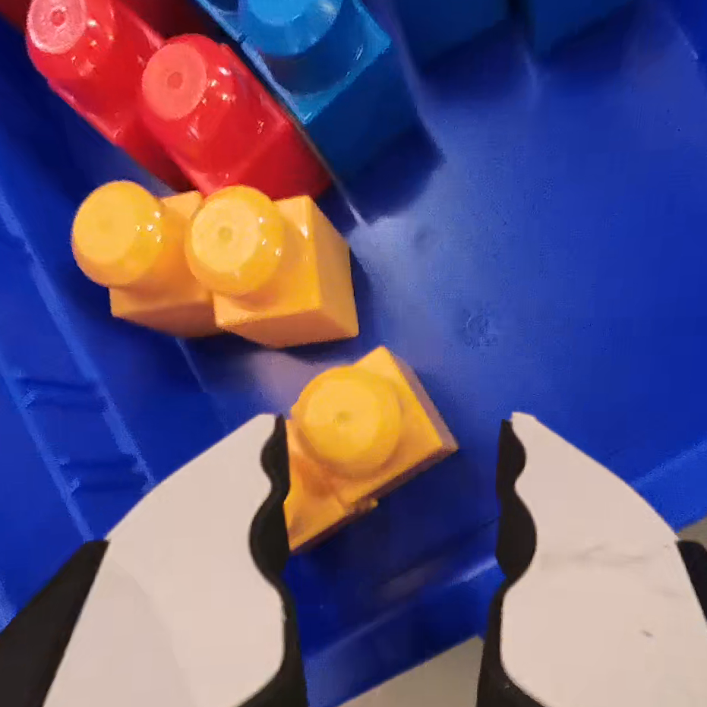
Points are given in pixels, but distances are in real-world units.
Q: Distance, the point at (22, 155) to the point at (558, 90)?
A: 6.6 inches
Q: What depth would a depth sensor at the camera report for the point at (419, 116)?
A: 8.4 inches
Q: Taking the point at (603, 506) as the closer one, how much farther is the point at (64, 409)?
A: 2.6 inches
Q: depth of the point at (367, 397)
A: 5.6 inches
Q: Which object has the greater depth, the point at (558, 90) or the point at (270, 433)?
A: the point at (558, 90)
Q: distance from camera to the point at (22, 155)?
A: 8.5 inches
